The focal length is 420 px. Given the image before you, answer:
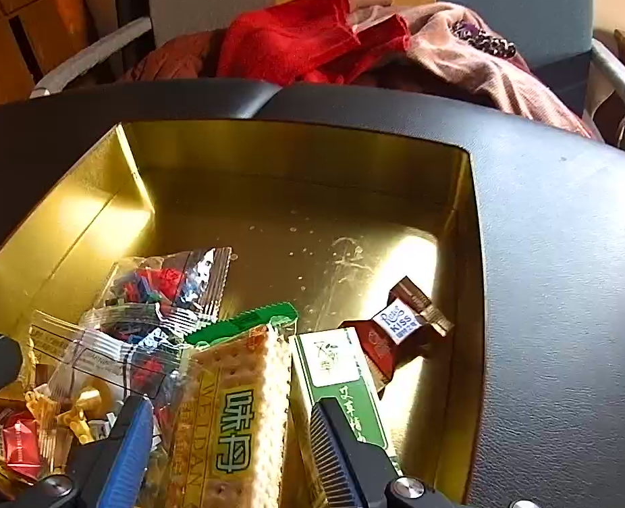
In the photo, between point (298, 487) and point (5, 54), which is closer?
point (298, 487)

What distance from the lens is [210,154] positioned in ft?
1.046

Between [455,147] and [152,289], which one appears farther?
[455,147]

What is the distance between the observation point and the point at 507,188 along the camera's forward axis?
1.057 feet

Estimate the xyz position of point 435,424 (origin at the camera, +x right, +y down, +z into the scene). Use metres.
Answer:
(0.063, 0.080, 0.186)

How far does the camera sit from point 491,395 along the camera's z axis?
200 mm

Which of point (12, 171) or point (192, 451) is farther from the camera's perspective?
point (12, 171)

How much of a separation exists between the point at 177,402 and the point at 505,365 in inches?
6.93

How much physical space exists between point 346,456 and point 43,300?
24.8cm

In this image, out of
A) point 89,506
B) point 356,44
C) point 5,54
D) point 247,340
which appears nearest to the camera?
point 89,506

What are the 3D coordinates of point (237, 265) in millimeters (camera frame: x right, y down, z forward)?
(-47, 7, 262)

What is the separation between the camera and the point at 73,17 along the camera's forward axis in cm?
118.3

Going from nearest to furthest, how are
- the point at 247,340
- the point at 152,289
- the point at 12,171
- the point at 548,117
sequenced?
the point at 247,340, the point at 152,289, the point at 12,171, the point at 548,117

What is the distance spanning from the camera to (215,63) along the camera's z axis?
0.748 m

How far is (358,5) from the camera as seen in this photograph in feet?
2.514

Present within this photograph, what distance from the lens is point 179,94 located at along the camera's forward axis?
0.492 meters

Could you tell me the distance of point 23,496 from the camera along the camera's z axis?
0.056 m

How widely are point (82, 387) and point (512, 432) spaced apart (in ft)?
0.711

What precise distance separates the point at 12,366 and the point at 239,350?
0.289 feet

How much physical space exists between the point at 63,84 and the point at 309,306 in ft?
2.787

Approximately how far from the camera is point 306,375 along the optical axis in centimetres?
16.0

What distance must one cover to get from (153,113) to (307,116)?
7.56 inches

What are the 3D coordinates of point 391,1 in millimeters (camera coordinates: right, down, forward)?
(198, -547, 778)
